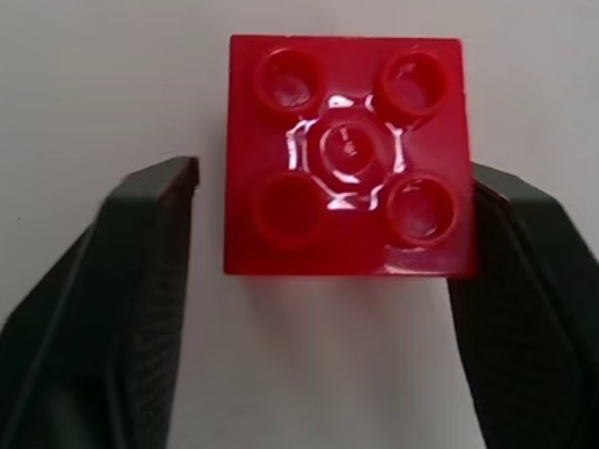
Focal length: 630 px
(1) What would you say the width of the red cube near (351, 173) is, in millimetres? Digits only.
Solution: 32
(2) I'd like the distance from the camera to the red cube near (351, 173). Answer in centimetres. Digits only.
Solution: 8.1
